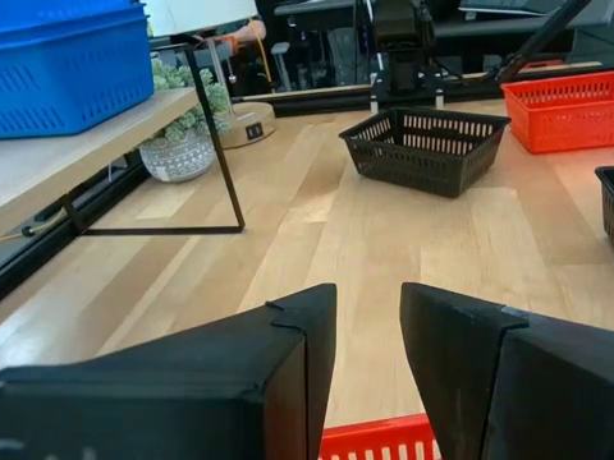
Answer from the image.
Q1. From the camera, how far is point (49, 178)? Reply in plain English.
A1. Its depth is about 234 mm.

Q2. Using depth, how far is point (342, 437) from the small potted plant at (181, 147)? Reply in plain English.
A2. Around 517 mm, point to point.

Q3. Give me the depth of point (503, 120). Reply in plain English.
A3. About 479 mm from the camera.

Q4. Point (379, 256) is how far from the camera? Reply in plain English.
A4. Depth: 398 mm.

Q5. need distance point (503, 120) to point (74, 120)
Reply in plain English.
A5. Close to 439 mm.

